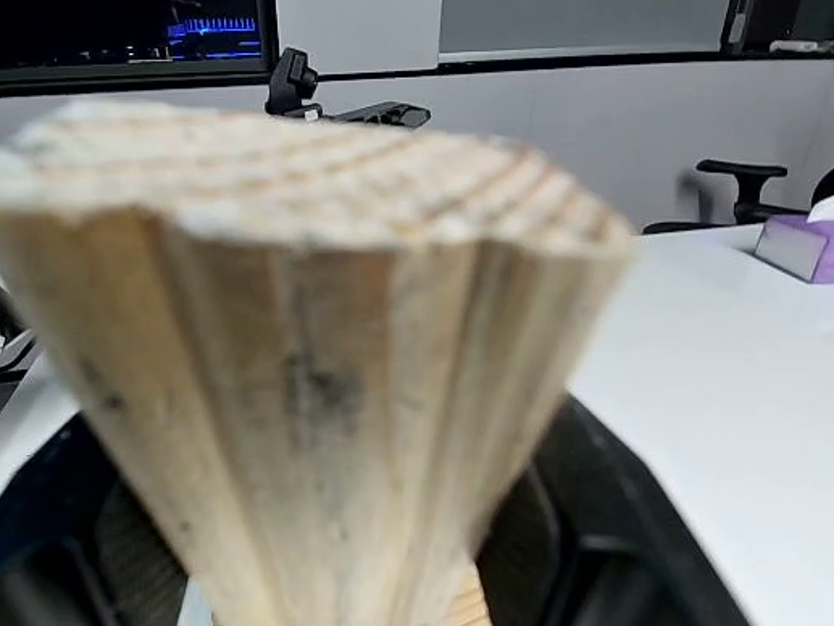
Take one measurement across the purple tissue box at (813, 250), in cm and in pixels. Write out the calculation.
Real span ≈ 7.1 cm
Opposite edges: (813, 223), (813, 283)
Span in the image = 283 - 223 = 60 px
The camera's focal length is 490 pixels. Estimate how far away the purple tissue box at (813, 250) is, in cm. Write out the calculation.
Depth = focal length × real span / span in the image = 490 × 7.1 / 60 = 58.0 cm
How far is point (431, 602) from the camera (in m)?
0.074
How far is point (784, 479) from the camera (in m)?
0.324
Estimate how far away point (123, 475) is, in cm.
6.0
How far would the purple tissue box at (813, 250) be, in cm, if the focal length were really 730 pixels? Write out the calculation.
Depth = focal length × real span / span in the image = 730 × 7.1 / 60 = 86.4 cm
